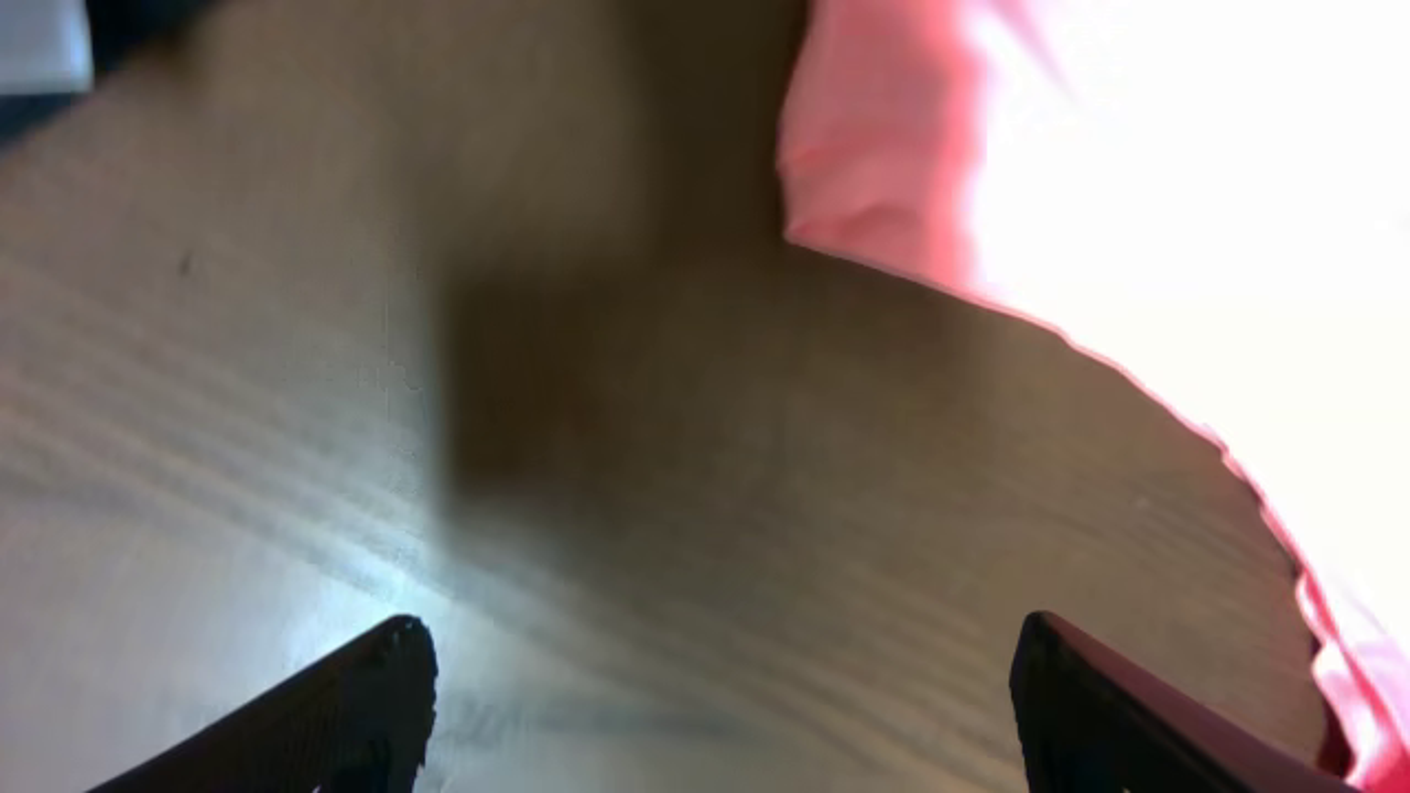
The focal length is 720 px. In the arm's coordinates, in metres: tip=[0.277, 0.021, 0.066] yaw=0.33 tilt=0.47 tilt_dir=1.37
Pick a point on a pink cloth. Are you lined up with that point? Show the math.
Pink cloth: at (1118, 164)
Where the gripper would land: (625, 521)
Gap right in the image ≈ 0.135 m
Gap up in the image ≈ 0.095 m
Image right, in the arm's axes = (cos(yaw), sin(yaw)) = (cos(0.33), sin(0.33)) = (0.946, 0.324)
Image up, in the arm's axes = (-sin(yaw), cos(yaw)) = (-0.324, 0.946)
Move = gap right × image right + gap up × image up = 0.135 × (0.946, 0.324) + 0.095 × (-0.324, 0.946) = (0.097, 0.134) m
Goal = tip + move = (0.277, 0.021) + (0.097, 0.134) = (0.374, 0.155) m
Distance to move = √(0.097² + 0.134²) = 0.165 m
Lined up (within 0.02 m)? 0.165 ≥ 0.02, so no
